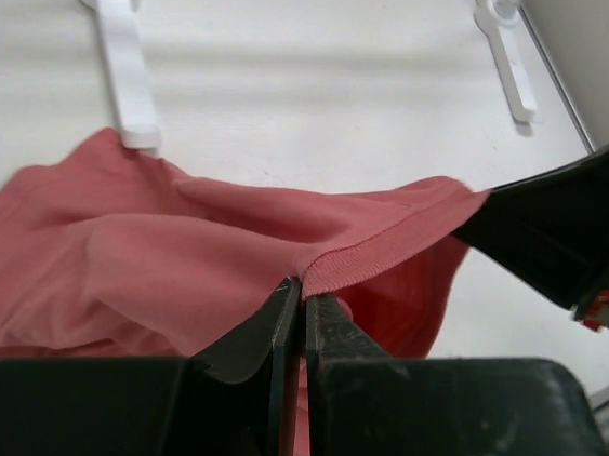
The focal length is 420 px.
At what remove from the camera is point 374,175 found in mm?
451

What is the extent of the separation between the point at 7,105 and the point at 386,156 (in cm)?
35.1

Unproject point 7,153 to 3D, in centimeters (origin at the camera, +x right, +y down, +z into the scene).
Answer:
(-23.1, -5.7, 33.6)

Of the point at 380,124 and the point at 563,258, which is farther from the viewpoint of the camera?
the point at 380,124

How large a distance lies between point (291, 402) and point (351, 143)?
1.240 feet

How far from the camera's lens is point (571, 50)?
0.655 meters

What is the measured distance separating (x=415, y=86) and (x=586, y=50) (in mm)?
333

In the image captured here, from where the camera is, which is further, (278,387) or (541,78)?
(541,78)

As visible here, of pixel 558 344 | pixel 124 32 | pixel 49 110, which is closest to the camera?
pixel 49 110

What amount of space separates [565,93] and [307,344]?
72.1 cm

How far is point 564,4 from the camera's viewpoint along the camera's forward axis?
2.151 feet

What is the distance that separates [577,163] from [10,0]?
1.505 feet

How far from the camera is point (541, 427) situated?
0.029m

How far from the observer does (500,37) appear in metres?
0.586

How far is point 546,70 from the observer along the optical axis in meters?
0.633

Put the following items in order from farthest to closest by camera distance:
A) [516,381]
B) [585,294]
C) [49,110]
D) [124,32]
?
[124,32], [49,110], [585,294], [516,381]

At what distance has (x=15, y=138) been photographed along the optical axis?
34.2 cm

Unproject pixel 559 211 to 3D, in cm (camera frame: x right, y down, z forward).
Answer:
(11.7, -0.8, 18.9)

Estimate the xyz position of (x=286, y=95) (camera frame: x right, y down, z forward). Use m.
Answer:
(-0.019, -0.139, 0.448)

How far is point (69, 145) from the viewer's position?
0.354 m

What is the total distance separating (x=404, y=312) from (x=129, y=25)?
1.153 ft

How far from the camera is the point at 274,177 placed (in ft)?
1.341

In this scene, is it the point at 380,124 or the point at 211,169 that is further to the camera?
the point at 380,124
